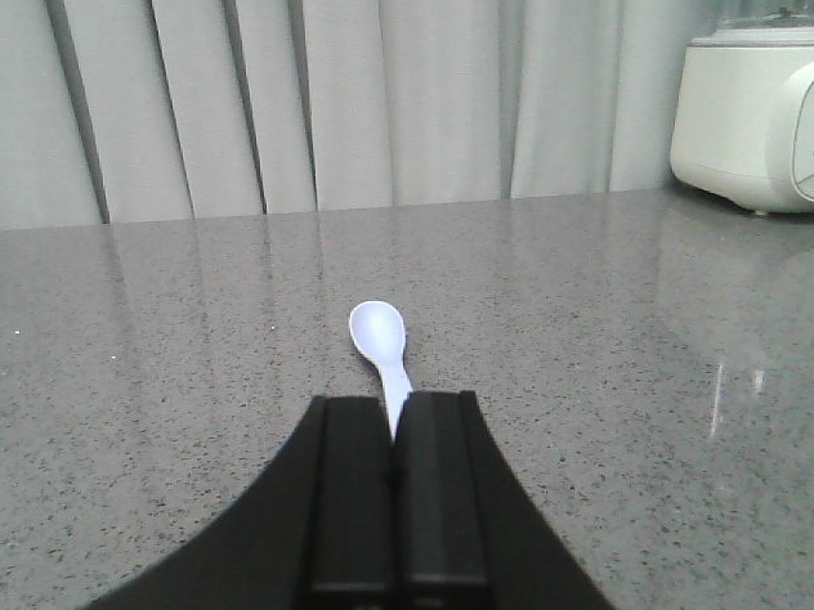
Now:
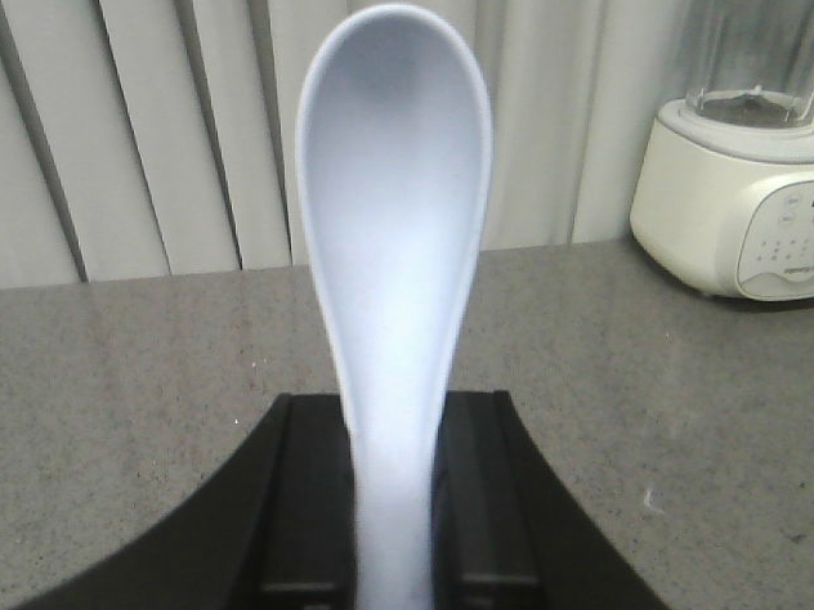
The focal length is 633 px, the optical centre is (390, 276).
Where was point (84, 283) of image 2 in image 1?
[105, 225]
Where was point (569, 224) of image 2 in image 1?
[606, 174]
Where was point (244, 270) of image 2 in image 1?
[267, 214]
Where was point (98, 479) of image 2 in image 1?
[99, 342]
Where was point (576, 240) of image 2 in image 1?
[614, 188]
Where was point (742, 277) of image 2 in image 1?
[799, 176]
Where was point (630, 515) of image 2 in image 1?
[701, 354]
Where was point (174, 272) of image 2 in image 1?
[197, 218]
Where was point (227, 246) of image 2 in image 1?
[251, 190]
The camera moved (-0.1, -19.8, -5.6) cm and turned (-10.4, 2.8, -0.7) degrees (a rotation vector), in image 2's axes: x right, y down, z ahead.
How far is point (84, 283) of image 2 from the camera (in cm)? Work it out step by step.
Match in image 1: (105, 225)
Lens distortion: small
With the camera's turn undone = (105, 225) rotated by (10.4, -2.8, 0.7) degrees = (58, 100)
Disparity in y = 100 - 283 = -183 px
Pixels from centre = 100 - 276 = -176 px
Depth = (focal length * move down - pixels from centre * move ahead) / disparity = (633 * (-19.8) - (-176) * (-5.6)) / (-183) = (-12533.4 - 985.6) / (-183) = -13519 / (-183) = 73.9 cm
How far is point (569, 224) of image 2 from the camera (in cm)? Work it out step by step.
Match in image 1: (606, 174)
Lens distortion: small
With the camera's turn undone = (606, 174) rotated by (10.4, -2.8, 0.7) degrees = (583, 56)
Disparity in y = 56 - 224 = -168 px
Pixels from centre = 56 - 276 = -220 px
Depth = (focal length * move down - pixels from centre * move ahead) / disparity = (633 * (-19.8) - (-220) * (-5.6)) / (-168) = (-12533.4 - 1232) / (-168) = -13765.4 / (-168) = 81.9 cm
